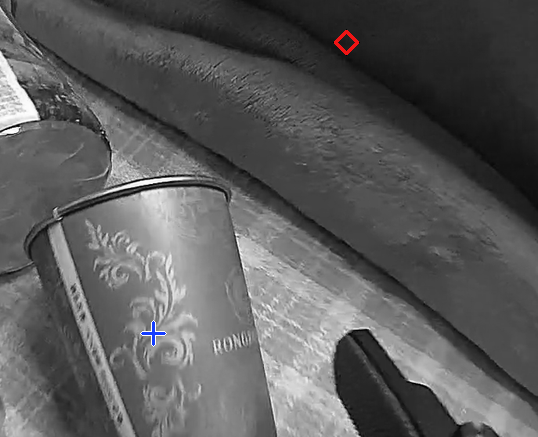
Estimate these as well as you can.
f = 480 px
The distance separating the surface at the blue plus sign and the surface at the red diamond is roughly 0.144 metres.
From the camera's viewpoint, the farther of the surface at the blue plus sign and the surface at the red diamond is the surface at the red diamond.
